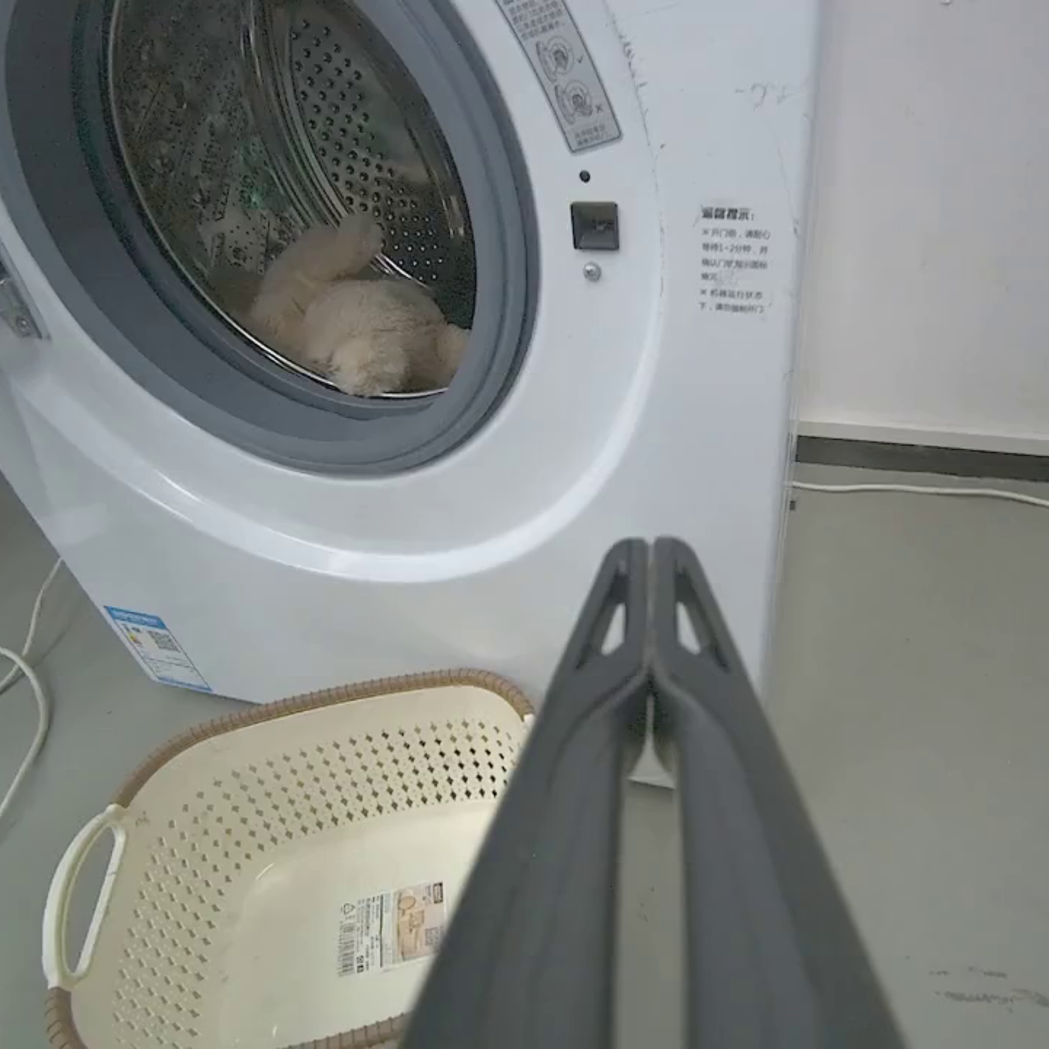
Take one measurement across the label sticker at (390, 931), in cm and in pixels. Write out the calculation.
Physical size: about 5.9 cm
Edge pixels: (382, 894), (399, 965)
Size in the image = sqrt((399 - 382)^2 + (965 - 894)^2) = 73 px
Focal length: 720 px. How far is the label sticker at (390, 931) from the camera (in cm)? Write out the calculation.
Distance = focal length * physical size / size in the image = 720 * 5.9 / 73 = 58.2 cm
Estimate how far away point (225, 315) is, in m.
0.573
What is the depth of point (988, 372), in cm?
85.0
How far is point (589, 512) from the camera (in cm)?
44.8
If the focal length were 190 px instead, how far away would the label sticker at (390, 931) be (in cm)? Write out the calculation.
Distance = focal length * physical size / size in the image = 190 * 5.9 / 73 = 15.4 cm
